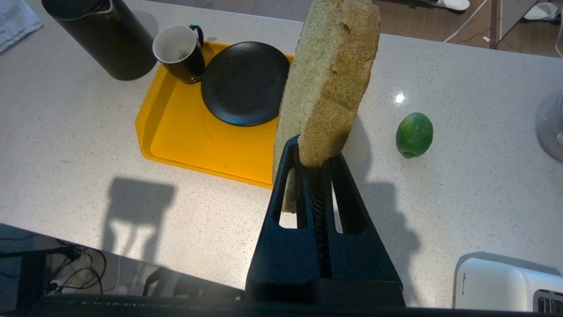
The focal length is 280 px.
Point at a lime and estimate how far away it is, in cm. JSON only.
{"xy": [414, 134], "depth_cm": 51.4}
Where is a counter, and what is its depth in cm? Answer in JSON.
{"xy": [65, 132], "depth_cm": 63.3}
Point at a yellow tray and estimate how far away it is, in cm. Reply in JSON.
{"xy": [184, 141], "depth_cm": 60.3}
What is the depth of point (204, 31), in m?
0.689
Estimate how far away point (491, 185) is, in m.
0.536
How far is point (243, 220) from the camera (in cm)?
54.7
